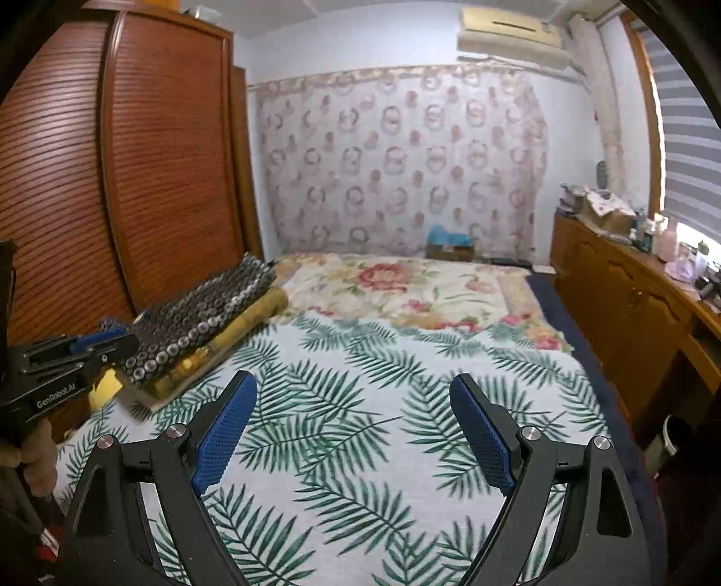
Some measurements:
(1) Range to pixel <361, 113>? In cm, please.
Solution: 175.6 cm.
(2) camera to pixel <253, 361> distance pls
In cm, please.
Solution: 38.3 cm.
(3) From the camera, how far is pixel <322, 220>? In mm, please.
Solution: 2203 mm.
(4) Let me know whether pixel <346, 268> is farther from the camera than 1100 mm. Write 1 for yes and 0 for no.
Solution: 1
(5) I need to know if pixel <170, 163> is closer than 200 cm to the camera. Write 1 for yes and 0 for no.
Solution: 1
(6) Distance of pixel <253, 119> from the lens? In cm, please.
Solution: 190.7 cm.
